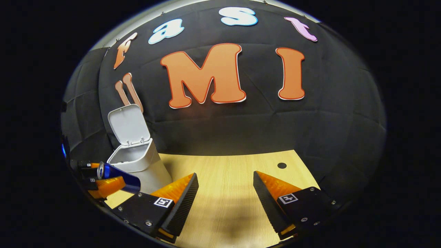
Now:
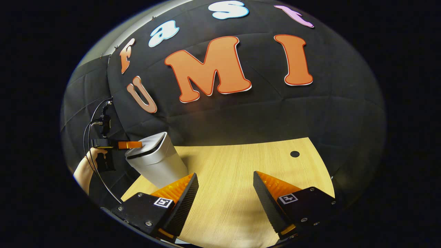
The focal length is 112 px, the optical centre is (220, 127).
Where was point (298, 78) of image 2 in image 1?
[291, 92]
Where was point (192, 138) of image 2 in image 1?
[177, 146]
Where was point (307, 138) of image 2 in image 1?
[293, 151]
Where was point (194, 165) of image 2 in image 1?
[178, 175]
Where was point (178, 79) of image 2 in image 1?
[172, 82]
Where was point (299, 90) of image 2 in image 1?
[290, 104]
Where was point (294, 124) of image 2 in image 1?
[282, 136]
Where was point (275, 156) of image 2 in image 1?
[262, 167]
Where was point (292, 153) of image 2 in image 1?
[279, 165]
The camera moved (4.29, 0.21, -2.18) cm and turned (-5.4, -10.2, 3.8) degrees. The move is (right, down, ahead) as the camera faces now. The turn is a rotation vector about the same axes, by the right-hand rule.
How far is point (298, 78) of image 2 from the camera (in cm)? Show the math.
Same point in image 1: (291, 92)
Lens distortion: too large to triangulate
Depth ≈ 37.0 cm
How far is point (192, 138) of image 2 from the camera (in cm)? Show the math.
Same point in image 1: (177, 146)
Lens distortion: too large to triangulate
Depth ≈ 72.5 cm
